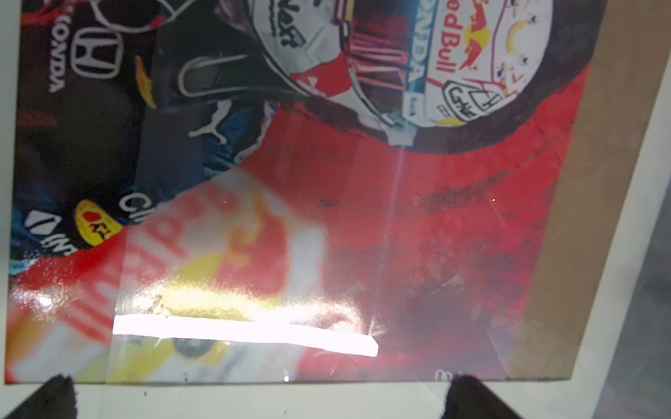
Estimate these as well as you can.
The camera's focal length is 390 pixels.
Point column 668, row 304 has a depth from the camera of 24.1 cm.
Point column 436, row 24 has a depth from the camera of 14.7 cm.
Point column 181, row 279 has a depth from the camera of 13.3 cm.
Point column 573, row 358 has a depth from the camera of 22.3 cm.
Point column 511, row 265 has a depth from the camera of 19.1 cm.
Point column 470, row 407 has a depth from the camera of 9.5 cm.
